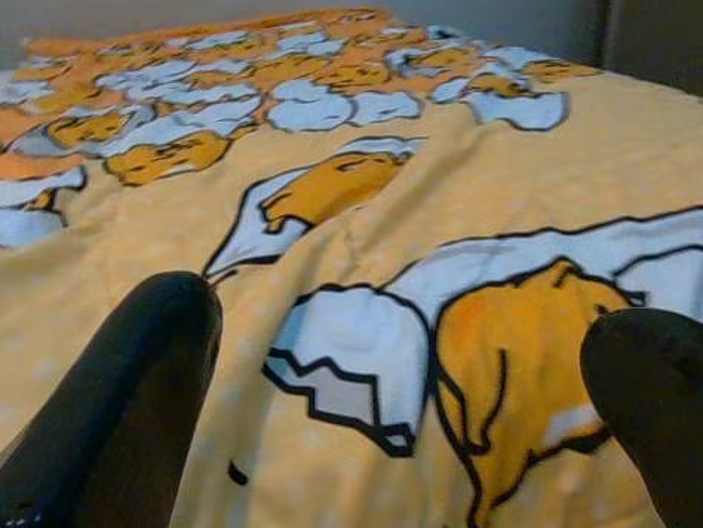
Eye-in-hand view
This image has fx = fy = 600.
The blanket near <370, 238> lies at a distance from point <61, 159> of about 39.1 centimeters.
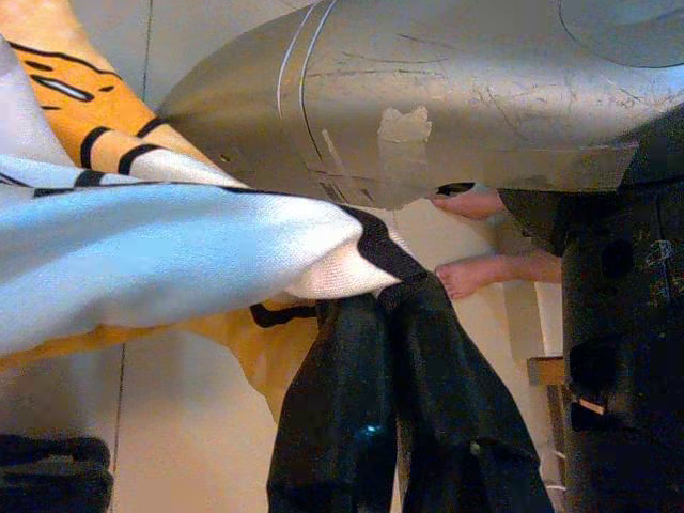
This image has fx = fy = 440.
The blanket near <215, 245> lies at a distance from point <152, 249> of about 1.0 centimeters.
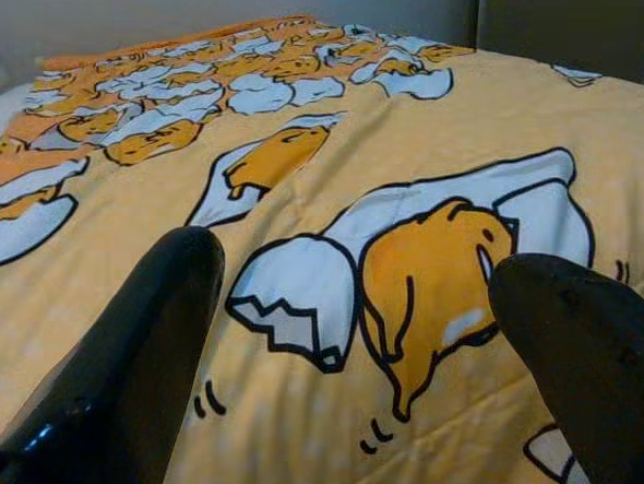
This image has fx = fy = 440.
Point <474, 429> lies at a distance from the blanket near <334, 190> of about 22.0 centimeters.
